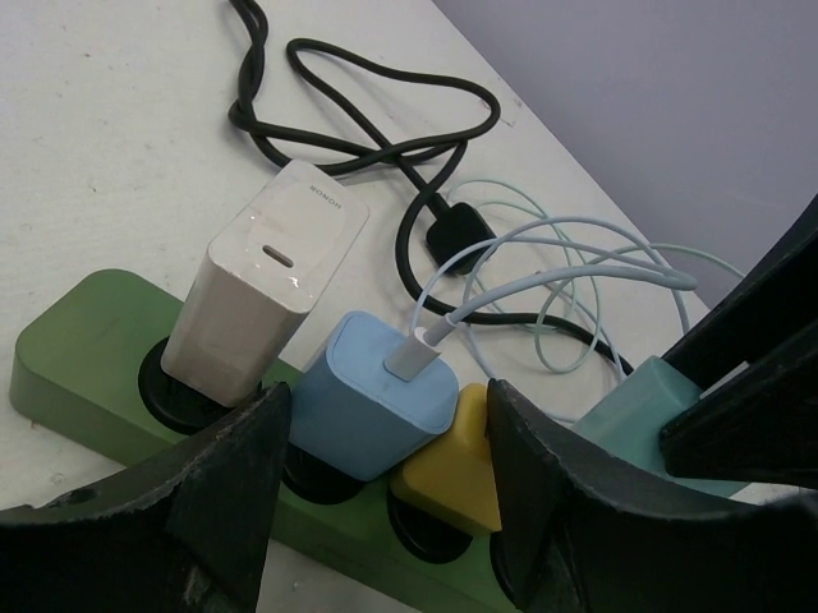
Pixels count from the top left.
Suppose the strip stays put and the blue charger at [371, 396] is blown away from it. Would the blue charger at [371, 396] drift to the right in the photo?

yes

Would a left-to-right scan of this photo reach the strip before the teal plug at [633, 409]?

yes

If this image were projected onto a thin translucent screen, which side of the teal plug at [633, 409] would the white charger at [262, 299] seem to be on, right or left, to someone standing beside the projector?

left

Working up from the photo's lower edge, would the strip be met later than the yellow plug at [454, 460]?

yes

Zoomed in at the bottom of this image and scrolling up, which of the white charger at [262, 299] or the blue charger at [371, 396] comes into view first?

the blue charger

